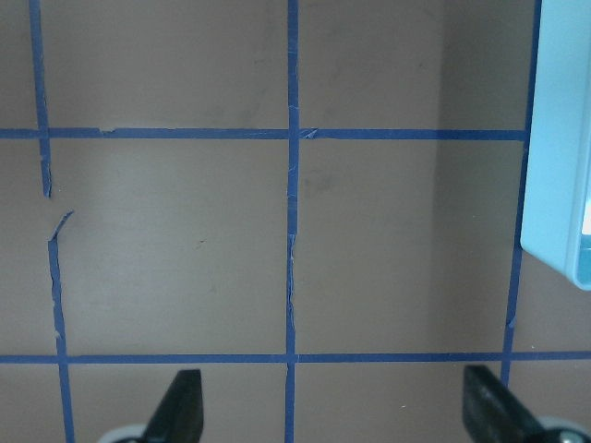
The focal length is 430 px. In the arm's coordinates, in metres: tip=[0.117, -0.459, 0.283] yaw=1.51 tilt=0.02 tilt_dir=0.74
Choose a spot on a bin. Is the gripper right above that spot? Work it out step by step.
Bin: at (561, 138)
Going straight down, the gripper lands at: (305, 247)
Offset right in the image ≈ 0.225 m
Offset up in the image ≈ 0.103 m
Image right, in the arm's axes = (cos(yaw), sin(yaw)) = (cos(1.51), sin(1.51)) = (0.061, 0.998)
Image up, in the arm's axes = (-sin(yaw), cos(yaw)) = (-0.998, 0.061)
Move = offset right × image right + offset up × image up = 0.225 × (0.061, 0.998) + 0.103 × (-0.998, 0.061) = (-0.089, 0.231) m
Goal = tip + move = (0.117, -0.459) + (-0.089, 0.231) = (0.028, -0.228) m
Length of the move = √((-0.089)² + 0.231²) = 0.248 m
Lined up (within 0.02 m)? 0.248 ≥ 0.02, so no
